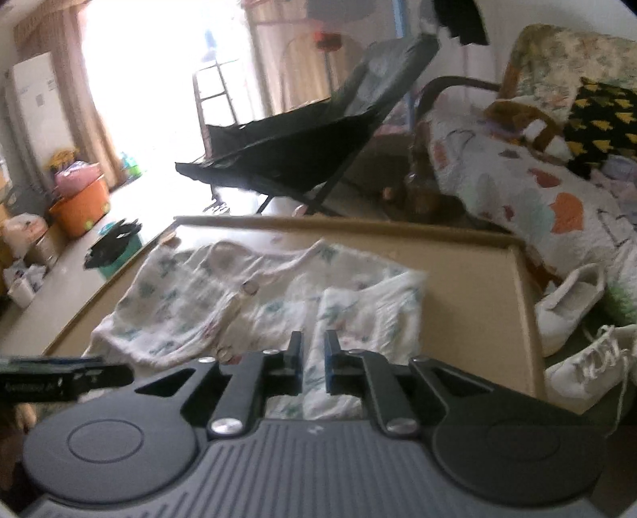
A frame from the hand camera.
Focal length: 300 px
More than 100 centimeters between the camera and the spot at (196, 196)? Yes.
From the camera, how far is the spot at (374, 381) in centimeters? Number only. 7.4
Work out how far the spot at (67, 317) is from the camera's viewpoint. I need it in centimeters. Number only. 101.6
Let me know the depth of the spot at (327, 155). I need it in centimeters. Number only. 75.1
